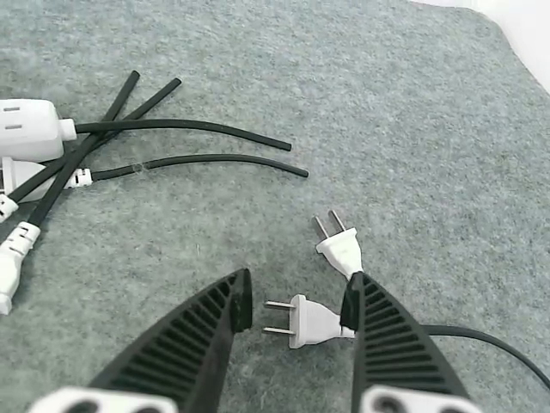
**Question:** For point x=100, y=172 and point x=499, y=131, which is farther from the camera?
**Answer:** point x=499, y=131

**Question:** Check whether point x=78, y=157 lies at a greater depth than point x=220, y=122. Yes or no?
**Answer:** No.

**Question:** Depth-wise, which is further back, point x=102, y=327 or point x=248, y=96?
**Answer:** point x=248, y=96

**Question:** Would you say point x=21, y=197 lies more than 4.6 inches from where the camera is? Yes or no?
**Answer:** Yes.

